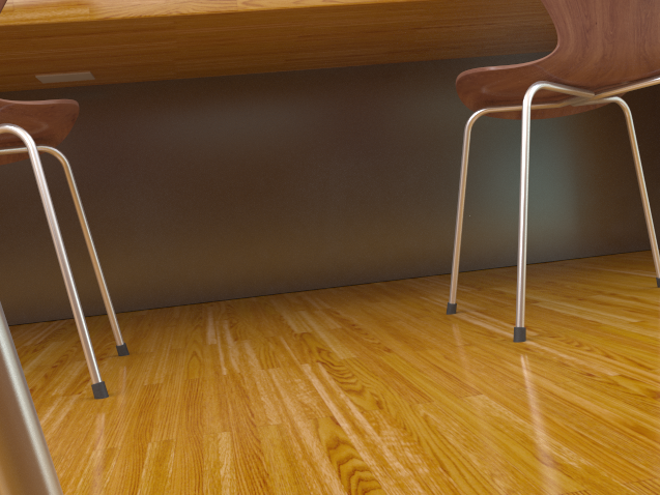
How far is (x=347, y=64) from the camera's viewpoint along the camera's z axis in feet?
7.57

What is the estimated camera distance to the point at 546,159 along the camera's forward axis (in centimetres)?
242

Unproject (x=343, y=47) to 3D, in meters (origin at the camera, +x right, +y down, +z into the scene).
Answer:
(0.03, -0.45, 2.04)

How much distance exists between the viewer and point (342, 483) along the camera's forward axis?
72cm

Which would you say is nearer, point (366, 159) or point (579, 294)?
point (579, 294)

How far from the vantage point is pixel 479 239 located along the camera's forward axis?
94.5 inches

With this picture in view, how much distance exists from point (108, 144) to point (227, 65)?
0.37 metres

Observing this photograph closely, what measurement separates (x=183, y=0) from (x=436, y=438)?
1012 mm

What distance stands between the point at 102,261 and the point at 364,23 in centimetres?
92

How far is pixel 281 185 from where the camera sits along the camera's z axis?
7.62ft

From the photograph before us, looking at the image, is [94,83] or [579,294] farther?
[94,83]

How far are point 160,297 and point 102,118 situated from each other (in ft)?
1.51

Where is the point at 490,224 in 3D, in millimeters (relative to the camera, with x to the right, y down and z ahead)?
(423, -62, 2403)

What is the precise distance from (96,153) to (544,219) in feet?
3.80

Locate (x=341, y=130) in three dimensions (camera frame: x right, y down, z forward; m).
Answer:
(0.03, -0.30, 2.34)

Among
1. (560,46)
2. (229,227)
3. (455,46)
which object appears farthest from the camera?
(229,227)

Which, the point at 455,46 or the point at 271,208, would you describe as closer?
the point at 455,46

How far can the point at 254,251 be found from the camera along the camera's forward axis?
2.32 meters

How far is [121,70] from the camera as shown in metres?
2.08

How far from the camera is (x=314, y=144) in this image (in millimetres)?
2333

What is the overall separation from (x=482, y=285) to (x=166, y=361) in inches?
33.5

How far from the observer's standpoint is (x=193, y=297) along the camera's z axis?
2304 millimetres

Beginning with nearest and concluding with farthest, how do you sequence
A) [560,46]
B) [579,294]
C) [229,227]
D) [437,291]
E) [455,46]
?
1. [560,46]
2. [579,294]
3. [437,291]
4. [455,46]
5. [229,227]
